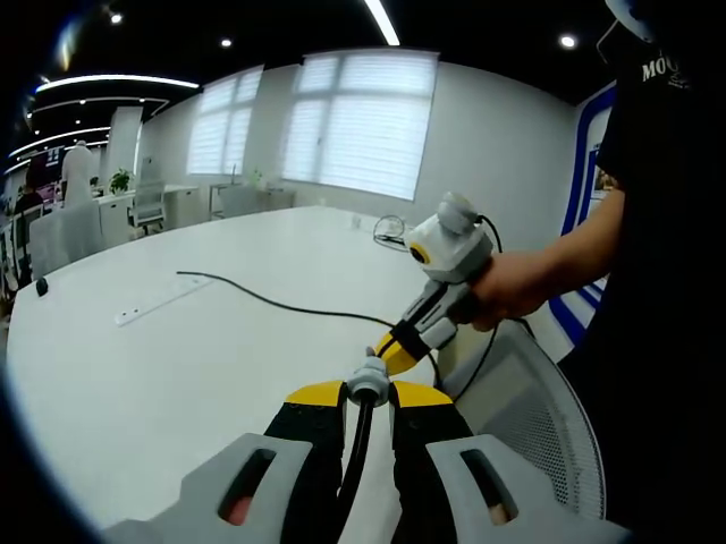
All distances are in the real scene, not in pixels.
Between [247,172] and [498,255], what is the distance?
11.603 ft

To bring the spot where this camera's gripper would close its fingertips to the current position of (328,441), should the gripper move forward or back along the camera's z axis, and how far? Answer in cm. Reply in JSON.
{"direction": "back", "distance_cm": 5.1}

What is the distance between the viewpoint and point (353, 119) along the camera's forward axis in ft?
7.350

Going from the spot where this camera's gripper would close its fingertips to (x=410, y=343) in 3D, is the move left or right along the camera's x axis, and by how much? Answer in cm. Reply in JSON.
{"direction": "right", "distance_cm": 3.9}

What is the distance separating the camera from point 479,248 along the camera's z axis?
0.720 feet

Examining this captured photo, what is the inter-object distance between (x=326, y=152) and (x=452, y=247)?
105.66 inches

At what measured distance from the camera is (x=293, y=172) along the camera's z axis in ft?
8.744

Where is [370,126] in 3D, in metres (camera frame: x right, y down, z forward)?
(0.043, -1.590, 2.211)

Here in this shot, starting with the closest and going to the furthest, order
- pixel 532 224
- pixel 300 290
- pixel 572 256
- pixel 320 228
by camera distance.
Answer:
pixel 572 256, pixel 300 290, pixel 320 228, pixel 532 224

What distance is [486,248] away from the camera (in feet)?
0.730

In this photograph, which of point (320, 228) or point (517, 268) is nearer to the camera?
point (517, 268)

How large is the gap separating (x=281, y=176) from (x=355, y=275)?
2554mm

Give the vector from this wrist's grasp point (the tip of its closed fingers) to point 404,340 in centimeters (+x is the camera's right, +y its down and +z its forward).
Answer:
(3.5, 0.7, 11.6)

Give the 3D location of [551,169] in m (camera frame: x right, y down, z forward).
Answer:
(1.786, -1.020, 1.627)

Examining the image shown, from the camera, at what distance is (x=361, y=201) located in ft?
8.186

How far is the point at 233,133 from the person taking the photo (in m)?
2.817

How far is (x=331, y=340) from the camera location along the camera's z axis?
0.443 metres

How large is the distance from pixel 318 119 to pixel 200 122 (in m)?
2.801

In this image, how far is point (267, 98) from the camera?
2.474 meters

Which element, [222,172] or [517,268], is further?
[222,172]

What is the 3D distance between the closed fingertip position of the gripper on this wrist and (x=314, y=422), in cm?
4.7

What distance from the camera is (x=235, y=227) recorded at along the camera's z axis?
1.052 m

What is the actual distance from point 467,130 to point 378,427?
2.451 metres

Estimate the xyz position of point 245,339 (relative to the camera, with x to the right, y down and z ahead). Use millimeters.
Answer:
(-220, 117, 387)

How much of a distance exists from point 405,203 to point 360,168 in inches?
24.69

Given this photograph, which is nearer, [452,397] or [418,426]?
[418,426]

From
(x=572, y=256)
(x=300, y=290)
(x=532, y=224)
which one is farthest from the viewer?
(x=532, y=224)
